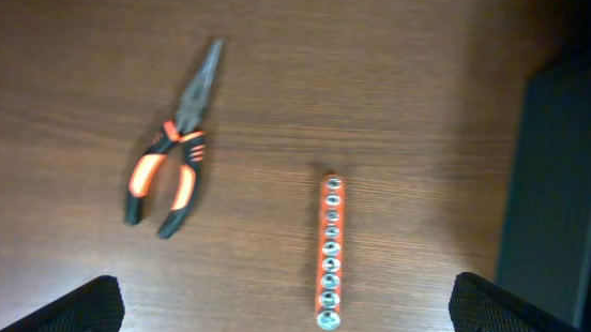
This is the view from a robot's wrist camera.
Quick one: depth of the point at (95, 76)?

29 cm

